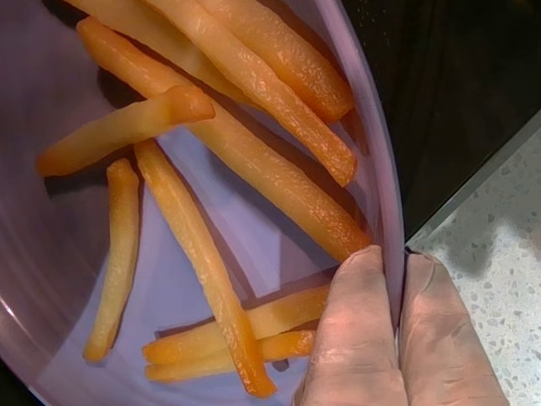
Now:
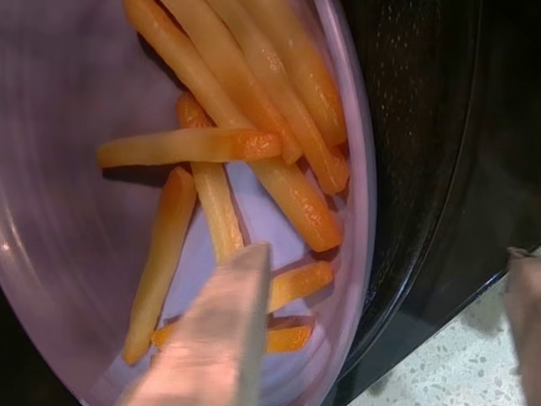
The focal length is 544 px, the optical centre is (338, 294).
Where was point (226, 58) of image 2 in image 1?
out of view
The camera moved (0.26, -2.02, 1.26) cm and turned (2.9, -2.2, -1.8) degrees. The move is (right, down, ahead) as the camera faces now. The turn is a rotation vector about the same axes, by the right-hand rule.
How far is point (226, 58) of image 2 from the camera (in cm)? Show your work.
Same point in image 1: out of view, so can't triangulate
Depth ≈ 16.0 cm
